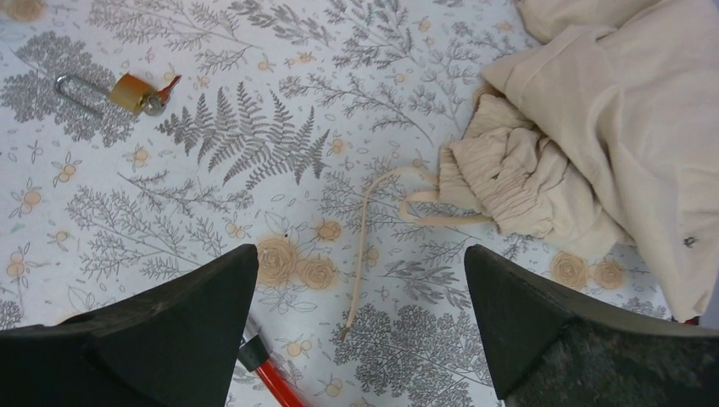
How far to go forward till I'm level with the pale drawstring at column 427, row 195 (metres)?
0.148 m
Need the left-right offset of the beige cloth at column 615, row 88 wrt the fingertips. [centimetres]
18.8 cm right
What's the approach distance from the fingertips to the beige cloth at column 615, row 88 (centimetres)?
15.9 cm
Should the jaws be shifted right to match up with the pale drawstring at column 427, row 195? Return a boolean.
true
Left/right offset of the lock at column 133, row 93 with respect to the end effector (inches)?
8.0 in left
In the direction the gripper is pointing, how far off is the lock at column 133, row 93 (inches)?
8.0 in
